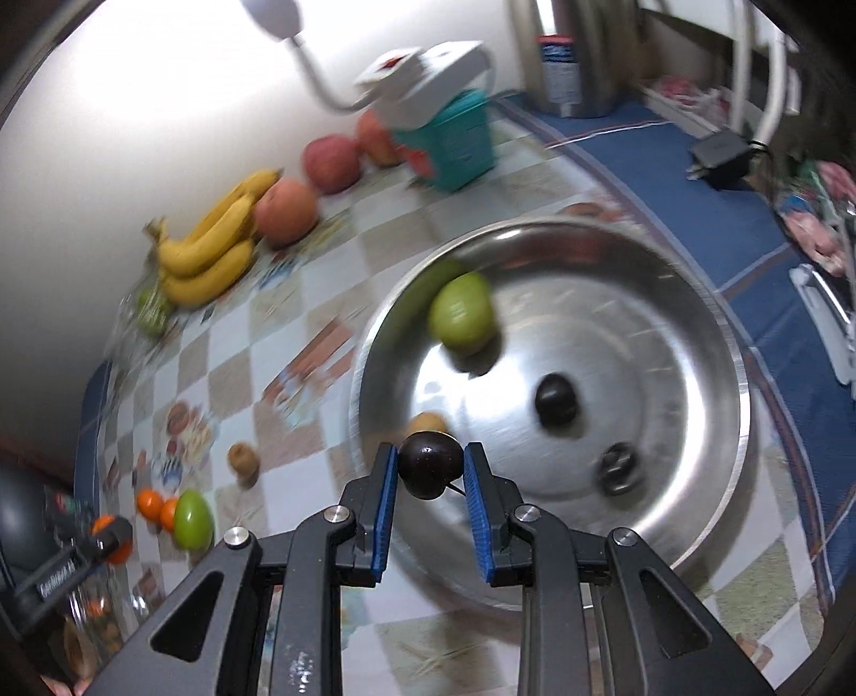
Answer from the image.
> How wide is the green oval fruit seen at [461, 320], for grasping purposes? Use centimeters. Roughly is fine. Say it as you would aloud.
Four centimetres.
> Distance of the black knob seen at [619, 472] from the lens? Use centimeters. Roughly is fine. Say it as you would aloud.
Thirteen centimetres.
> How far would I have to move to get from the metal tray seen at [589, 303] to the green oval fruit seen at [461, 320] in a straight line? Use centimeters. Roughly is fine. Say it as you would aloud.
Nine centimetres.
